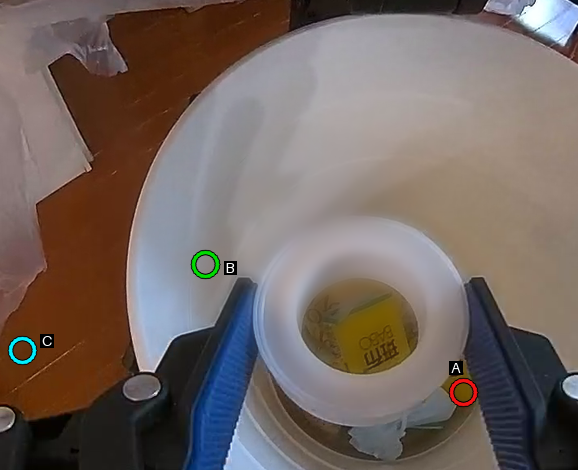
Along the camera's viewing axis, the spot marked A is 14 inches out.
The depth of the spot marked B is 9 inches.
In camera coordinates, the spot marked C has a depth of 36 inches.
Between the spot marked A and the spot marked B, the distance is 10 inches.
